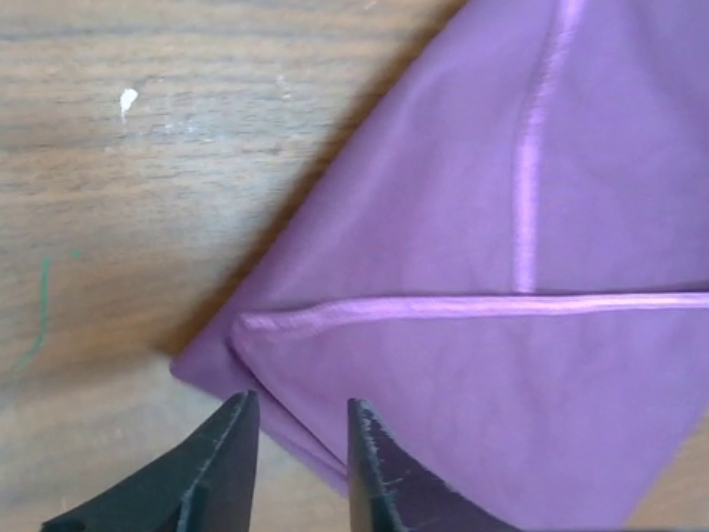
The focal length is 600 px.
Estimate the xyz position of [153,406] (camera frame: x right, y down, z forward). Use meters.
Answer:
(-0.066, 0.046, 0.192)

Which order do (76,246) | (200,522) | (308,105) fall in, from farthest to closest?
1. (308,105)
2. (76,246)
3. (200,522)

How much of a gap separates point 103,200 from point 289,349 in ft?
0.256

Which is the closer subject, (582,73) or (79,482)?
(79,482)

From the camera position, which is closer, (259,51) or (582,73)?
(259,51)

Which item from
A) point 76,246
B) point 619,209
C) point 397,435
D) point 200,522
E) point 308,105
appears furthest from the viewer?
point 619,209

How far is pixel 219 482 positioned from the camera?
89 millimetres

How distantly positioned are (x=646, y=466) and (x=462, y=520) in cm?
28.3

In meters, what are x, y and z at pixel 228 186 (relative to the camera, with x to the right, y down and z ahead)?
(-0.040, -0.025, 0.193)

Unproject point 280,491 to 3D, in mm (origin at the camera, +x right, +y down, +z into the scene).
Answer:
(-28, 84, 218)

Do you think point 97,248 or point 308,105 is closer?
point 97,248

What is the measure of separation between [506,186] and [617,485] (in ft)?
0.567

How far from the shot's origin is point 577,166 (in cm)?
25.4

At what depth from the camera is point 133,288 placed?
0.184 m

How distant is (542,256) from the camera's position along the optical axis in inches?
10.00

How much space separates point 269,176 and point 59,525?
5.64 inches

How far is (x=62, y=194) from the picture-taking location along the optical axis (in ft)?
0.563

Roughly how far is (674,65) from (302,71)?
17.3cm

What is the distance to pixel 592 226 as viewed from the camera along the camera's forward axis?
264 mm

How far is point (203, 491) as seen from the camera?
0.083 meters

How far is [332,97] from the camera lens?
0.204 m

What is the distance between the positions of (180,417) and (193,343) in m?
0.029

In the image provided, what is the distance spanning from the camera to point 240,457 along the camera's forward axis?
11.1cm
